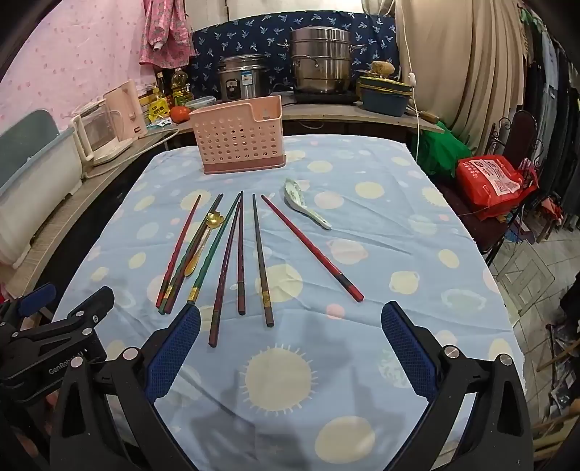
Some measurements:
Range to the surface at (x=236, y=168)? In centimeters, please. approximately 45.1 centimeters
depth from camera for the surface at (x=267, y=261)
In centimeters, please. approximately 27.3 centimeters
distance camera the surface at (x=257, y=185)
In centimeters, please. approximately 40.1 centimeters
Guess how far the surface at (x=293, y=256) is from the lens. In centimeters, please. approximately 27.6 centimeters
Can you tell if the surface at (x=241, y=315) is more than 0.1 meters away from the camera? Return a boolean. true
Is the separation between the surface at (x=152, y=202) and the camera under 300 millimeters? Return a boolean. false
